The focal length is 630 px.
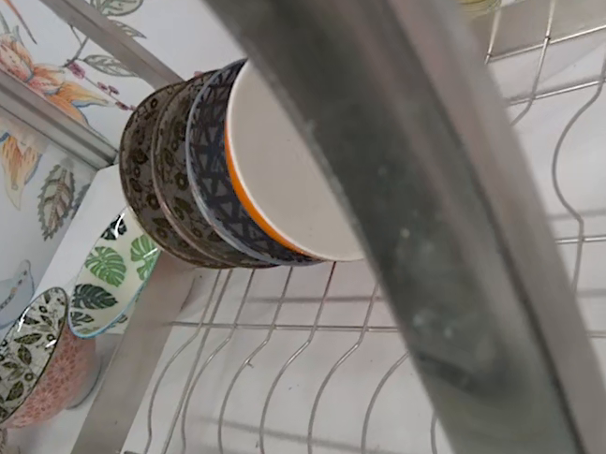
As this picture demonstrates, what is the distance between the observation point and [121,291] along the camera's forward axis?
0.598m

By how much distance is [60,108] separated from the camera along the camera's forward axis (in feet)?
2.843

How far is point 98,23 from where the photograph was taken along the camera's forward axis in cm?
44.5

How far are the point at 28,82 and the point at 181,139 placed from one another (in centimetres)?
55.4

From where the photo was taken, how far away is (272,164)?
31.0cm

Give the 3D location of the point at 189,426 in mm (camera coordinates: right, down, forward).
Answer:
(-76, 133, 465)

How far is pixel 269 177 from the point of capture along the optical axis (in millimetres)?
311

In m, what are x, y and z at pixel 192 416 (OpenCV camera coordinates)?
(-0.075, 0.127, 0.470)

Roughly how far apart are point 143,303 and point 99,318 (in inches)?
5.31

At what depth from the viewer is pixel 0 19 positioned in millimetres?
749

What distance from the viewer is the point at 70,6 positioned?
0.436 m

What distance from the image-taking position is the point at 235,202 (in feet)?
1.072

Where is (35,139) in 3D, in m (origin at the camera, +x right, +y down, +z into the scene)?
(-0.330, -0.102, 0.891)

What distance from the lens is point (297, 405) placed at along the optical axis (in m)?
0.394
